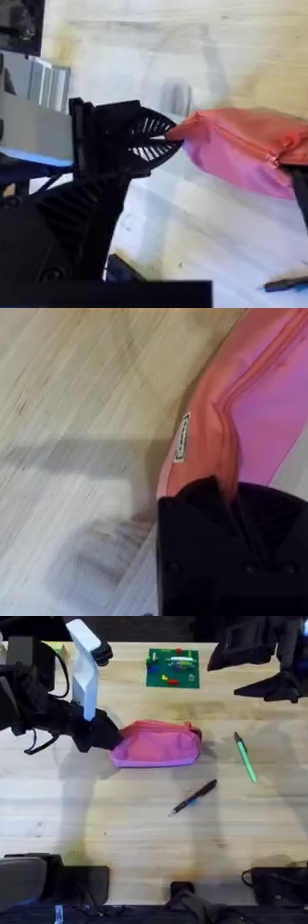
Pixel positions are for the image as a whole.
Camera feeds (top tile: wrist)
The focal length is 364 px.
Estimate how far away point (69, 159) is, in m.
0.39
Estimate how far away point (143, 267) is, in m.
0.63
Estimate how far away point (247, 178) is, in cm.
39.1
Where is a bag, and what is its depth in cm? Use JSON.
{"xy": [258, 151], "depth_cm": 34.5}
